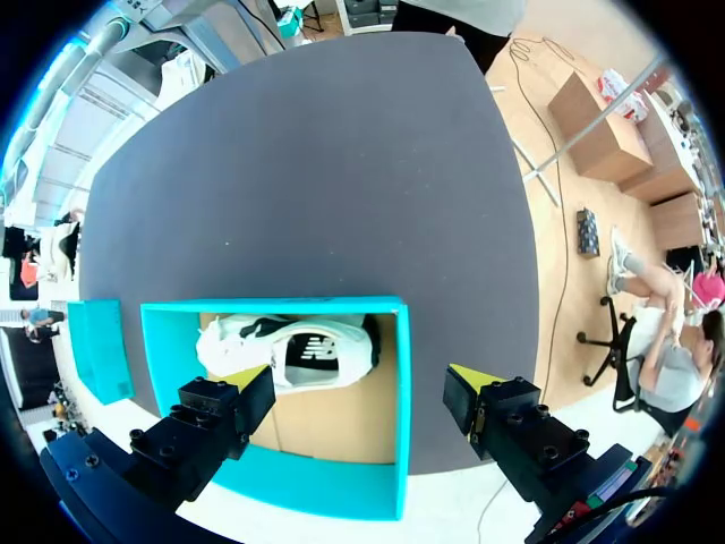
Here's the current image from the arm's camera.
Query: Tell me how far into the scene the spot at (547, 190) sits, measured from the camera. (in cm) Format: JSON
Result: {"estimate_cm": 99.0}
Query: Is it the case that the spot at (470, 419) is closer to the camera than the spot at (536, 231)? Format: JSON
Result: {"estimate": true}
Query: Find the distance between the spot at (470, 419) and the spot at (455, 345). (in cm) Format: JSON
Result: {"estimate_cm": 27.3}
